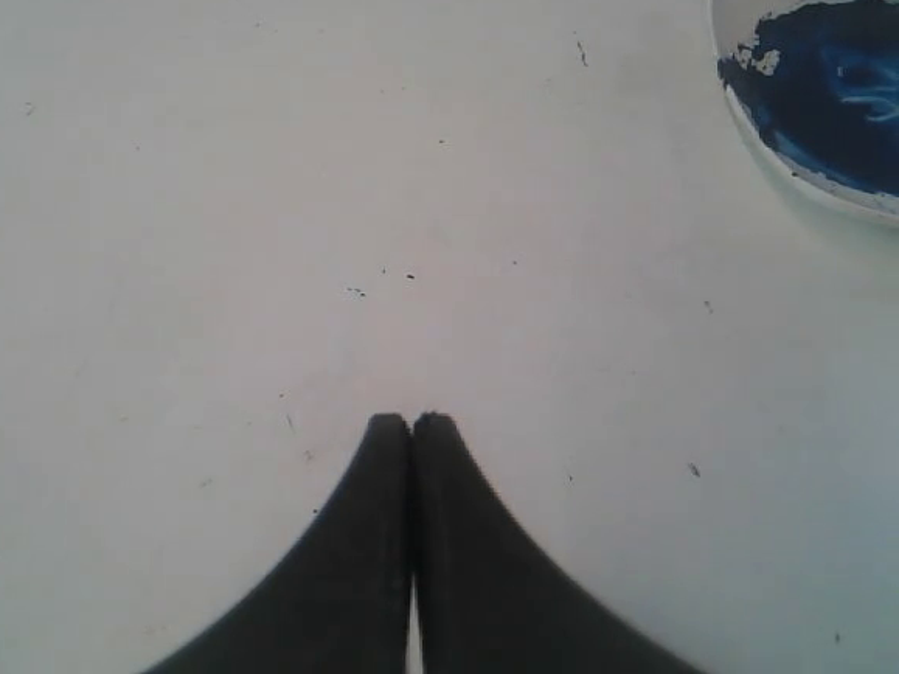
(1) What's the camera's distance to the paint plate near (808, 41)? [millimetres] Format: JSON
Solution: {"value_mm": 412}
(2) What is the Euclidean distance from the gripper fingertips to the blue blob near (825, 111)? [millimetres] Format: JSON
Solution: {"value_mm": 337}
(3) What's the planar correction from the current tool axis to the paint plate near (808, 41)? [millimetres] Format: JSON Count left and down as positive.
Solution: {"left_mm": -216, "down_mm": -40}
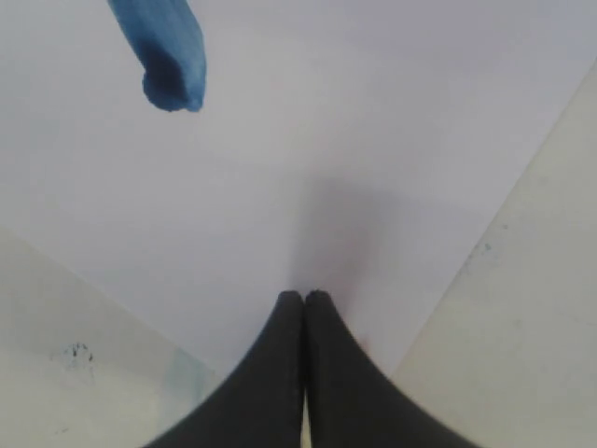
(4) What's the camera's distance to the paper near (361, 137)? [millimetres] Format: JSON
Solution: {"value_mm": 136}
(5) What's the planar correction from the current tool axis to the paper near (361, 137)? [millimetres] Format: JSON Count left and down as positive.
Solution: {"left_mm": -18, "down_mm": -42}
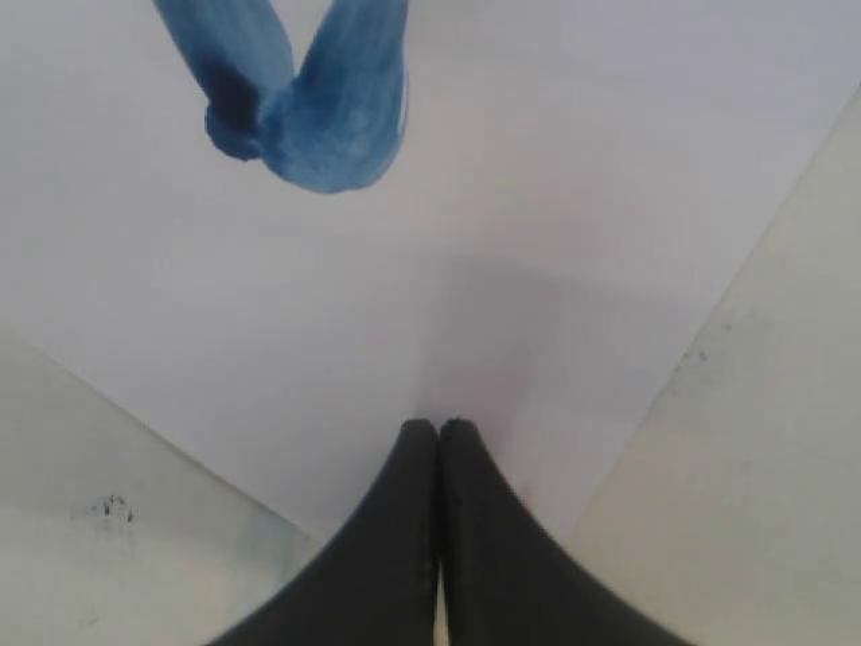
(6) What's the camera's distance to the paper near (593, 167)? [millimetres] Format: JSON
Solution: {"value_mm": 138}
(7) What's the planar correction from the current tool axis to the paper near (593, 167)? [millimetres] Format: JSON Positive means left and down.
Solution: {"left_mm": -33, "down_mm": -48}
